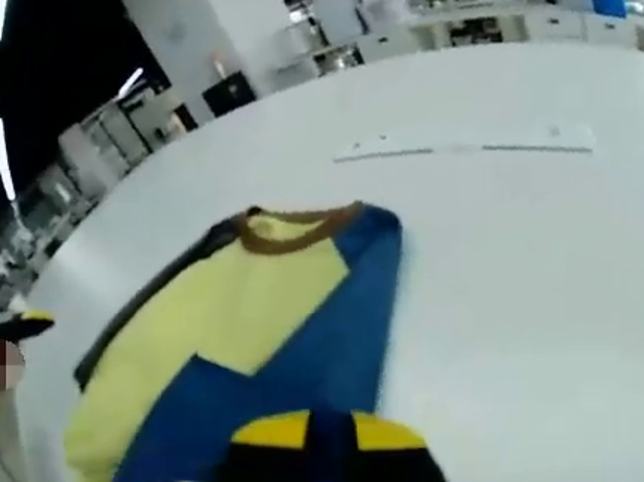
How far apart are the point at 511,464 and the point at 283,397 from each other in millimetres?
113

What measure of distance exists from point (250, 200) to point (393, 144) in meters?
0.188

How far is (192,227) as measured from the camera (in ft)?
1.350

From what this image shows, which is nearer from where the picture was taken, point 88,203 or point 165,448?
point 165,448

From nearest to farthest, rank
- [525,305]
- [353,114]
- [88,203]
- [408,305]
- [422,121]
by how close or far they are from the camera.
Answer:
[525,305] → [408,305] → [422,121] → [353,114] → [88,203]

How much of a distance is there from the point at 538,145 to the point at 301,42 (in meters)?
2.539

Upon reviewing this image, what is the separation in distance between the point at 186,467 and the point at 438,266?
0.187 meters

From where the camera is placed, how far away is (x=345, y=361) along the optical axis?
0.151 m

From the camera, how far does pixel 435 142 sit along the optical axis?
0.312 metres

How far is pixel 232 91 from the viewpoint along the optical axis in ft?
7.510

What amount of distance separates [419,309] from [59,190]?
20.389 ft

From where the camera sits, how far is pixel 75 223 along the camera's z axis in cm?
394.6

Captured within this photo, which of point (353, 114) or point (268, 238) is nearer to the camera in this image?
point (268, 238)

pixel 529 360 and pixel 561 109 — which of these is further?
pixel 561 109

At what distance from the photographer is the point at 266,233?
29.1 cm

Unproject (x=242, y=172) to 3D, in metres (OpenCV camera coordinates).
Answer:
(-0.127, -0.112, 0.489)

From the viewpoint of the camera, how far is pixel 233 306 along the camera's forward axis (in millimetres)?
235

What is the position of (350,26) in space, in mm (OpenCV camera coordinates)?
(199, -1568, 1889)

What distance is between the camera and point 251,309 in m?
0.224

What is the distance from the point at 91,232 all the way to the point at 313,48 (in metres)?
2.188

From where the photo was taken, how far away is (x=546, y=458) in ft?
0.268

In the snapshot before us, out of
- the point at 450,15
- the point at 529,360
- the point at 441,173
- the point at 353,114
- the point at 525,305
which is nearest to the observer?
the point at 529,360

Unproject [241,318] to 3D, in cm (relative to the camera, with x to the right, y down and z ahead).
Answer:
(-5.9, 5.6, 22.0)
